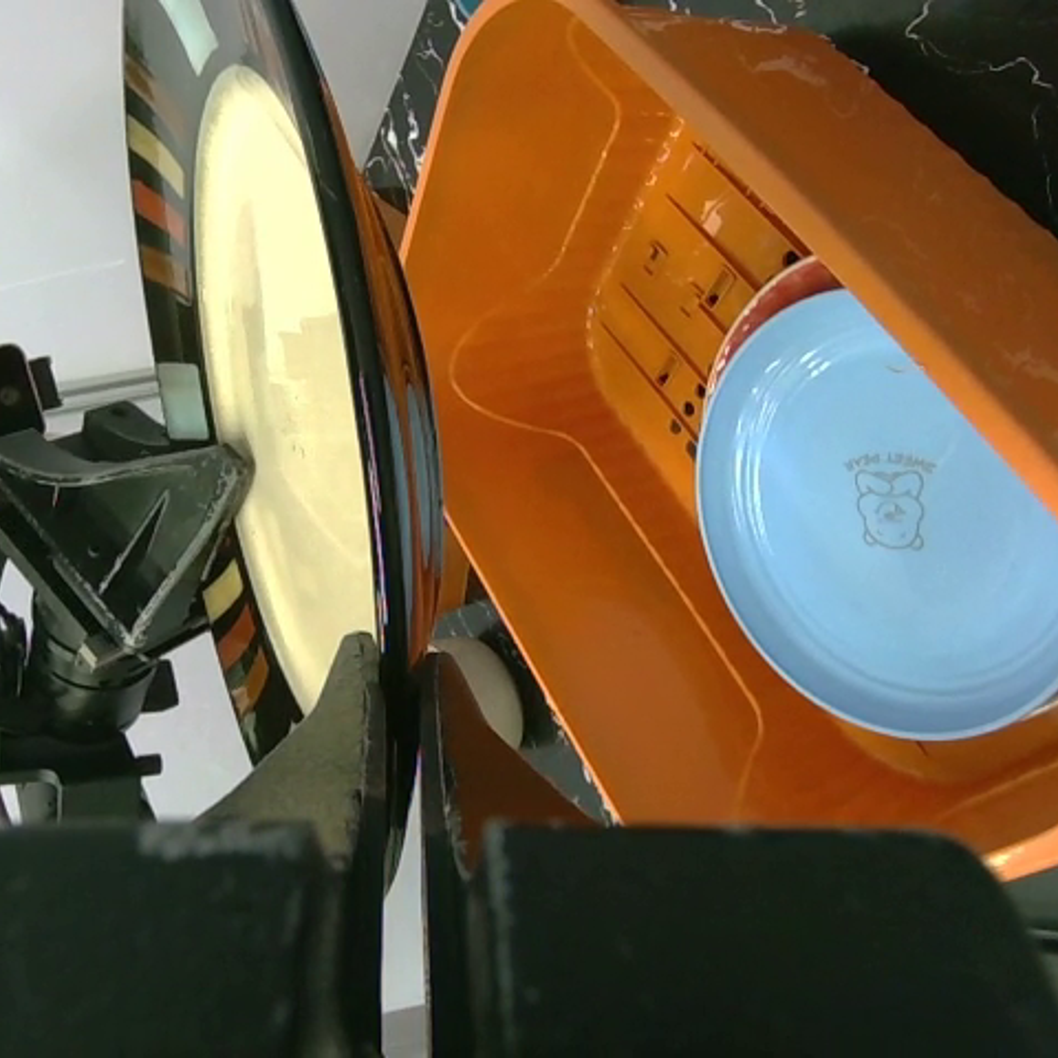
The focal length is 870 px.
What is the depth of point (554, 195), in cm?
48.0
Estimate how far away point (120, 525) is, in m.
0.31
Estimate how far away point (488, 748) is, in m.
0.09
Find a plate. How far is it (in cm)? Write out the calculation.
Pixel: (895, 571)
Endpoints: (722, 379), (1024, 715)
Apparent size = sqrt((1024 - 722)**2 + (715 - 379)**2) = 452 px
Physical size ~ 19.7 cm
Distance = focal length * physical size / apparent size = 870 * 19.7 / 452 = 37.9 cm
